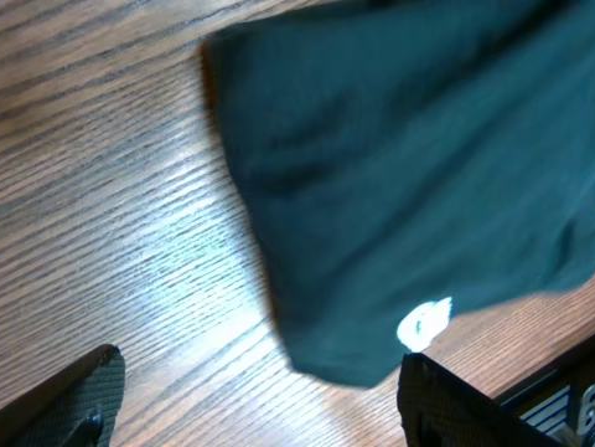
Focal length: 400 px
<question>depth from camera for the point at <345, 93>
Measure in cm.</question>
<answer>About 14.5 cm.</answer>
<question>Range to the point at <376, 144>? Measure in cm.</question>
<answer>About 15.6 cm.</answer>
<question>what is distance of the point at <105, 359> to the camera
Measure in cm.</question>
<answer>About 8.2 cm.</answer>
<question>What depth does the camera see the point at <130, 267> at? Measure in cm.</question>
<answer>About 14.9 cm.</answer>
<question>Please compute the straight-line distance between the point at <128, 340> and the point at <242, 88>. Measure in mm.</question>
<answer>About 112 mm.</answer>
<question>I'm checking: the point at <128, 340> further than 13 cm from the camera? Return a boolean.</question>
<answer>True</answer>
